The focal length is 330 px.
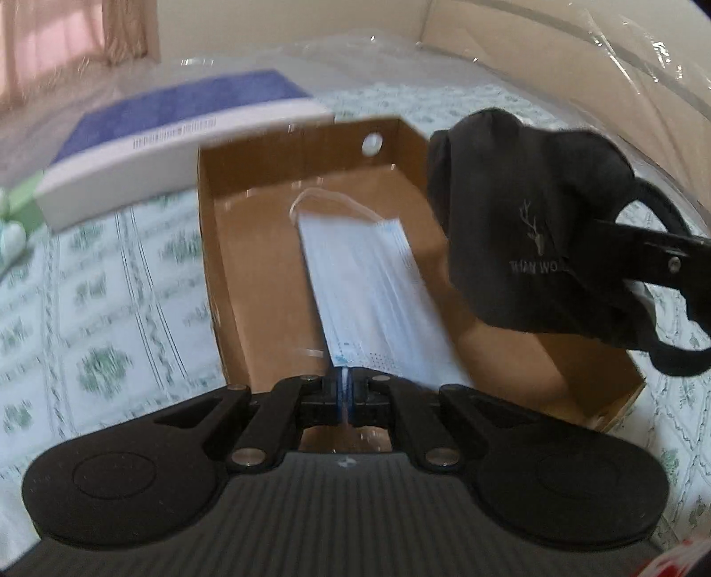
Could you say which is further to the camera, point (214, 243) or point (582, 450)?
point (214, 243)

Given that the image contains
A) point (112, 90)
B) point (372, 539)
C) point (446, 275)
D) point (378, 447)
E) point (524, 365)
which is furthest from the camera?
point (112, 90)

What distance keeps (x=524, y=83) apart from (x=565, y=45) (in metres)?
0.258

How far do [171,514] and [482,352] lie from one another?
22.0 centimetres

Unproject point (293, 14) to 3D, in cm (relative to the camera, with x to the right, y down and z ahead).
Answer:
(-20.0, -100.1, 93.0)

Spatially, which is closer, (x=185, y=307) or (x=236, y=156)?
(x=185, y=307)

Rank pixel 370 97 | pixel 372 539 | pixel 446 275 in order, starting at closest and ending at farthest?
pixel 372 539 → pixel 446 275 → pixel 370 97

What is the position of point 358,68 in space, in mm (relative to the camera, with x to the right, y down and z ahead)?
(31, -545, 723)

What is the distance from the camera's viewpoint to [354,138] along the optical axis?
1.074ft

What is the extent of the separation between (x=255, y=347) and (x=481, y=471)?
180mm

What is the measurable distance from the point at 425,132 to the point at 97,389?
1.633ft

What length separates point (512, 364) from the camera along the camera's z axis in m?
0.213

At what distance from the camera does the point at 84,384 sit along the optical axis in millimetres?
173

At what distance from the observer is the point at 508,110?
65.8 centimetres

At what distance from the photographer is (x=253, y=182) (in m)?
0.313

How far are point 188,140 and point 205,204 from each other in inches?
4.42

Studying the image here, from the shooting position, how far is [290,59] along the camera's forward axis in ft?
2.508

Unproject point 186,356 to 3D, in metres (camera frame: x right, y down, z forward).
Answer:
(-0.108, 0.051, 0.203)

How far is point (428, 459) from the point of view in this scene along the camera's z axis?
0.059 meters

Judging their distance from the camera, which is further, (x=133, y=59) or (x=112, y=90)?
(x=133, y=59)

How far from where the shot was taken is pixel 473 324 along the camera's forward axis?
23.4 centimetres

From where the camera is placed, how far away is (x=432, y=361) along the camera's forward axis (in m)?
0.213

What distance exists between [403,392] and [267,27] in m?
1.301
